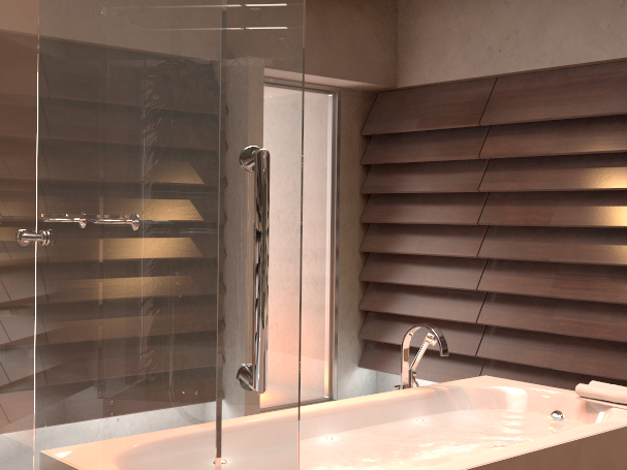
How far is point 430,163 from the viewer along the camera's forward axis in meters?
5.62

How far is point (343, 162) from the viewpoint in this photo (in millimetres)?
5866

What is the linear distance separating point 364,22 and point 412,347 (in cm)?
204

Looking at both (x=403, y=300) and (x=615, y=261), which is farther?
(x=403, y=300)

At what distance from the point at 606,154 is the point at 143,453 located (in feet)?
12.2

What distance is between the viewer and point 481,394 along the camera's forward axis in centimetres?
368

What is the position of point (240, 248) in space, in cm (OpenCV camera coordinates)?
(-12, 2, 155)

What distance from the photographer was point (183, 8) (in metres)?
1.52

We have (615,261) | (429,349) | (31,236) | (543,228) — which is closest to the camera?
(31,236)

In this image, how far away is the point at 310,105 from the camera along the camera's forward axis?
5.71 meters

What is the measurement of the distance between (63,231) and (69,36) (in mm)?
313

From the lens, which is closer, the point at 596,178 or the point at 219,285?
the point at 219,285

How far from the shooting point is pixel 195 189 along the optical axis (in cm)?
153

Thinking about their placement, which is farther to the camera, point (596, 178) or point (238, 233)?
point (596, 178)

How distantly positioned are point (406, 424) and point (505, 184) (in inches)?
82.5

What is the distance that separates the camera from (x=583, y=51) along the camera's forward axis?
478 centimetres

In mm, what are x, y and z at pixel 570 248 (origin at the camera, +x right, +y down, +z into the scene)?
(1353, 70, 4792)

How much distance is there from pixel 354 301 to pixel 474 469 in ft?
11.4

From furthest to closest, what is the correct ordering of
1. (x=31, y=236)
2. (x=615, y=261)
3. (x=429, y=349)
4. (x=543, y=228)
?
1. (x=429, y=349)
2. (x=543, y=228)
3. (x=615, y=261)
4. (x=31, y=236)

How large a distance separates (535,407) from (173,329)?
2.41 metres

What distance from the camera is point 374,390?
20.0 ft

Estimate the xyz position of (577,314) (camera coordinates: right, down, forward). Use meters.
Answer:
(1.39, 0.42, 4.79)

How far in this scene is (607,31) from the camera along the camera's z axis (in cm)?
466
